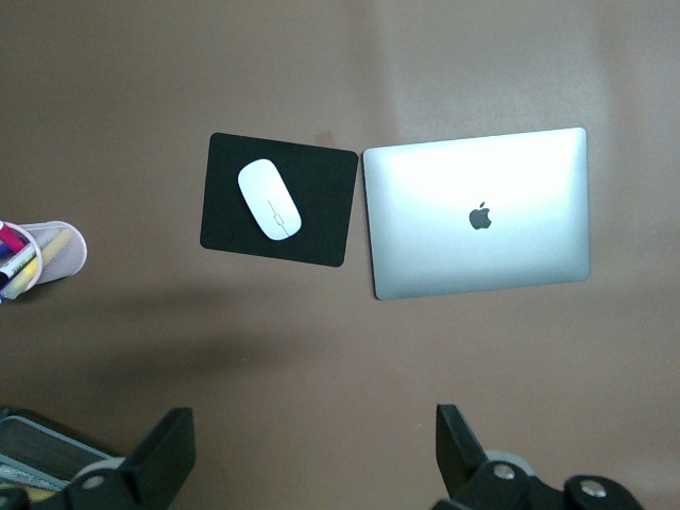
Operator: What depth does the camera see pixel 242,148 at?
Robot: It's 0.566 m away.
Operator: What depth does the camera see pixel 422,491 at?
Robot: It's 0.630 m away.
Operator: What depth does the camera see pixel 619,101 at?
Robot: It's 0.550 m away.
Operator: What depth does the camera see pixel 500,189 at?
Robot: It's 0.562 m away.
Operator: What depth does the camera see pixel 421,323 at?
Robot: It's 0.595 m away.
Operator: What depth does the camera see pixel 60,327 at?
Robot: It's 0.605 m away.
